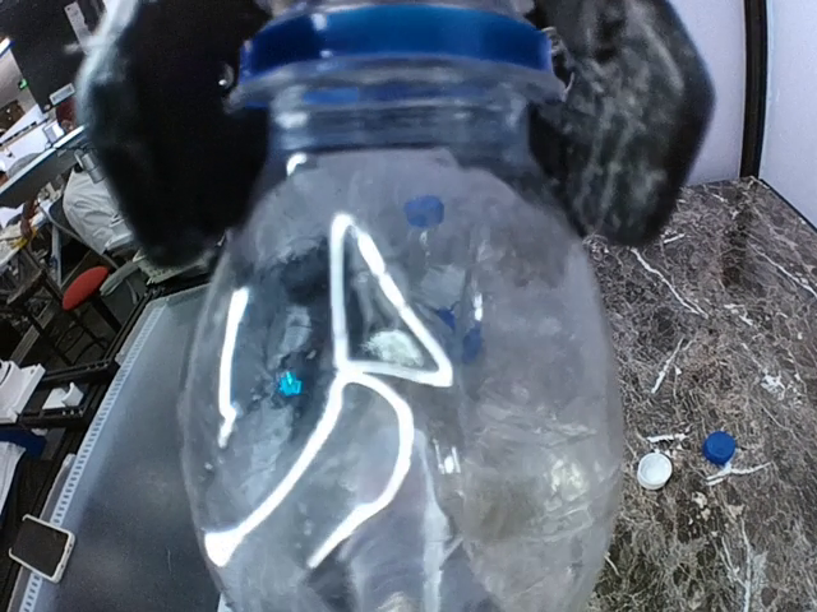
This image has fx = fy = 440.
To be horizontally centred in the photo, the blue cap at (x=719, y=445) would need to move left.
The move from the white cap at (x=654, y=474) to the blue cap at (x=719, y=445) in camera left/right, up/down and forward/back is 7 cm to the right, 2 cm up and 1 cm back.
